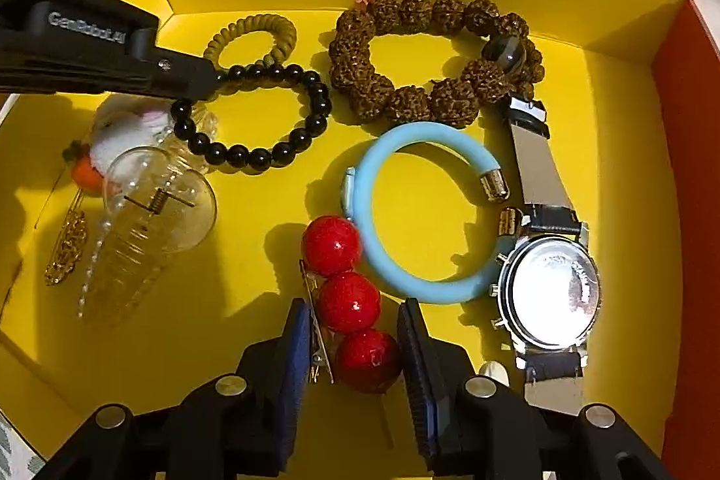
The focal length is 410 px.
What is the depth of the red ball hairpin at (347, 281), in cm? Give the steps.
True size ≈ 5.1 cm
Edge pixels: (341, 216), (357, 390)
Size in the image = sqrt((357 - 341)^2 + (390 - 216)^2) = 175 px
Distance = focal length * true size / size in the image = 410 * 5.1 / 175 = 11.9 cm
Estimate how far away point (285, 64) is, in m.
0.195
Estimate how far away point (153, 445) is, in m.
0.062
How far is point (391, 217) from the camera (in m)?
0.146
